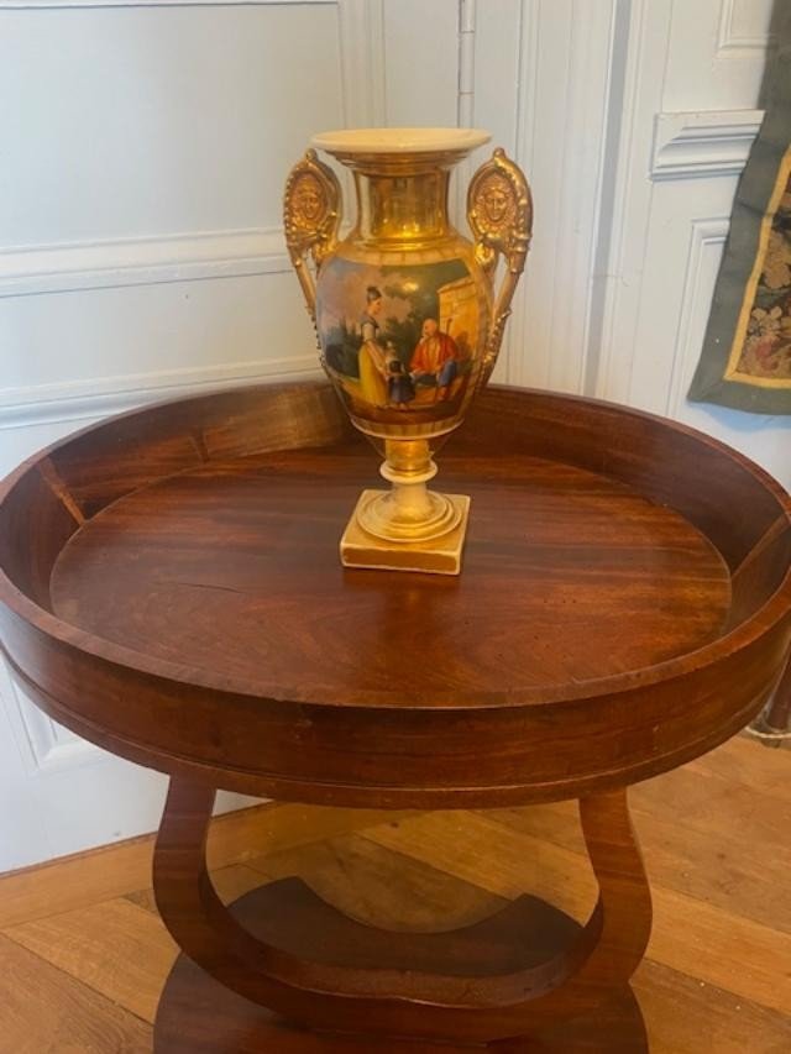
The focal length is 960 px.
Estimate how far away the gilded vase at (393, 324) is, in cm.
66.8
